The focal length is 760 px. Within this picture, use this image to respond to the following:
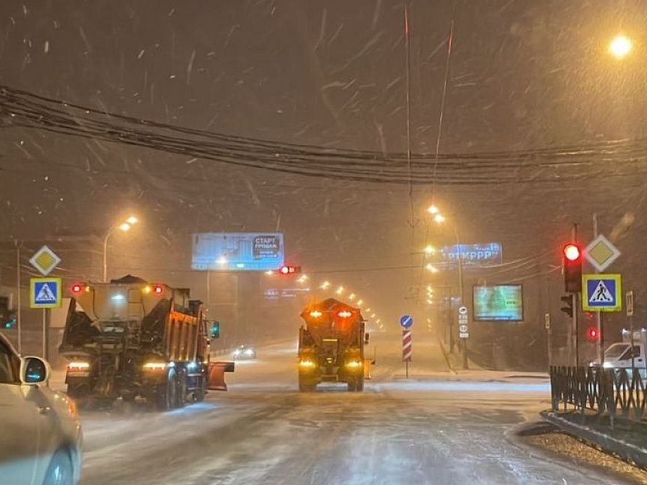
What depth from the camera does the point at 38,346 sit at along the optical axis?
4456 cm

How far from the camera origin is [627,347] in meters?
34.0

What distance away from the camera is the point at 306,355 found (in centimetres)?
2707

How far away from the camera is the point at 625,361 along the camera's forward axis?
32.8 metres

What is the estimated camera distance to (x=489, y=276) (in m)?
64.9

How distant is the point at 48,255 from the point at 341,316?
1146 cm

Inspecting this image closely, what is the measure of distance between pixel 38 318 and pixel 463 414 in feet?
139

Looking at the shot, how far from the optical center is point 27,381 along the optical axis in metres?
5.39

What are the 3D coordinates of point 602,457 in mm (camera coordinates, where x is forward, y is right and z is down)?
(10787, 3992, 3073)

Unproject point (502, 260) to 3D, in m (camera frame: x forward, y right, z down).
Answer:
(62.91, 14.84, 1.48)

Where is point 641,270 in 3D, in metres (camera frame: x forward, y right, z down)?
(47.24, 19.77, 1.76)

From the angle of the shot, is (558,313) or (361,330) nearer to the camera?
(361,330)

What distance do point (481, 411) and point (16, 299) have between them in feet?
59.9

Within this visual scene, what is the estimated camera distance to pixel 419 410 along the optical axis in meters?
18.7

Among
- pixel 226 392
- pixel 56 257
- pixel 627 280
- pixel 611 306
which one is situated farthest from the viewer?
pixel 627 280

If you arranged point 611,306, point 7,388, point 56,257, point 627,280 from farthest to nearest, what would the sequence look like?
point 627,280 → point 56,257 → point 611,306 → point 7,388

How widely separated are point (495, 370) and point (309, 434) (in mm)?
37297

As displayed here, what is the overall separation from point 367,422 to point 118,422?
5147mm

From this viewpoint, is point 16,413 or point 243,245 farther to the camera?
point 243,245

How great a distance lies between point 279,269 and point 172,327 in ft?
78.5

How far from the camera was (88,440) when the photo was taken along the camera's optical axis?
12575 millimetres

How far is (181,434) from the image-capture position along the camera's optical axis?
13.2 metres

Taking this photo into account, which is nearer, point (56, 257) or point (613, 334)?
point (56, 257)
